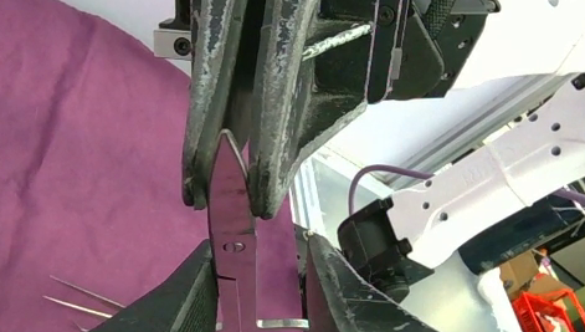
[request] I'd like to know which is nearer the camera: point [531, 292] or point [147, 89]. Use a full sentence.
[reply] Point [531, 292] and point [147, 89] differ in depth, and the closer of them is point [147, 89].
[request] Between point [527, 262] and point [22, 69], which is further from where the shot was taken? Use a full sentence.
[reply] When point [22, 69] and point [527, 262] are compared by camera distance, the farther is point [527, 262].
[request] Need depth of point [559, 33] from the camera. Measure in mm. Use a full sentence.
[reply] The estimated depth of point [559, 33] from the camera is 306 millimetres.
